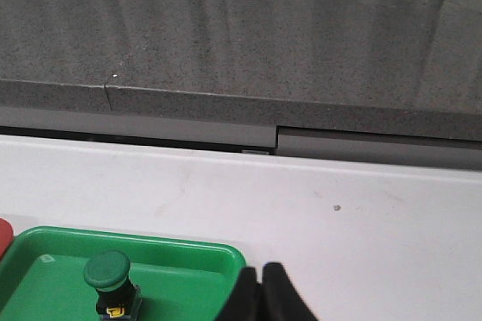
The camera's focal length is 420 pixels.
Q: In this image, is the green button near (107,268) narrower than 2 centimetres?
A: No
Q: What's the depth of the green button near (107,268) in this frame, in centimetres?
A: Roughly 36.2 centimetres from the viewpoint.
